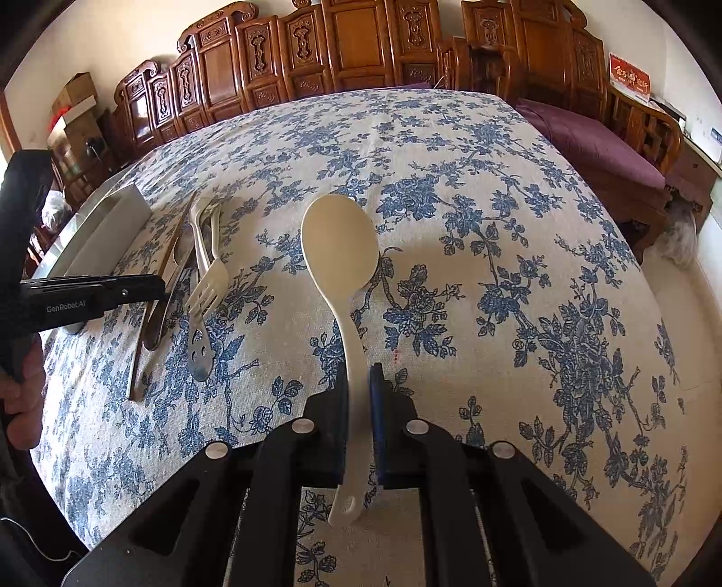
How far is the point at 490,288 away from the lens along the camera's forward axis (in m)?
0.150

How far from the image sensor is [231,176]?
29.3 centimetres

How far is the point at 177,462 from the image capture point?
0.367 feet

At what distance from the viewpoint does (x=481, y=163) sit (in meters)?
0.234

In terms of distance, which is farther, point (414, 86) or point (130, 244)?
point (414, 86)

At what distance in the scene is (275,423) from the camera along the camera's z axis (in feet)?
0.403

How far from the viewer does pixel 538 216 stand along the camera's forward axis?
7.12 inches

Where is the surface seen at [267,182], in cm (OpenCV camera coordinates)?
(-9.7, -13.0, 26.3)

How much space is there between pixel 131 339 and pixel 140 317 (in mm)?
20

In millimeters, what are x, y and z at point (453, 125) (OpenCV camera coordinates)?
(127, -242, 302)

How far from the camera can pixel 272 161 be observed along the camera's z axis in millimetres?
294

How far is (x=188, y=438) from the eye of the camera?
0.120 meters

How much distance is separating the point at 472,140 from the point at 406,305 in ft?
0.837

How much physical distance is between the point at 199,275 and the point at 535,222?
0.873 feet

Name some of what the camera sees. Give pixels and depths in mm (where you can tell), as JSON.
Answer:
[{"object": "blue floral tablecloth", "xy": [497, 271], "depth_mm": 156}, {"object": "cream rice spoon", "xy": [339, 243], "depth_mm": 157}, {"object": "purple-cushioned bench", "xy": [595, 144]}]

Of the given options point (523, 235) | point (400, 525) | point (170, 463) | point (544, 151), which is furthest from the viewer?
point (544, 151)

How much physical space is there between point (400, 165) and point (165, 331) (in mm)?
250

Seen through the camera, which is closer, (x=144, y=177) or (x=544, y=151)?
(x=544, y=151)
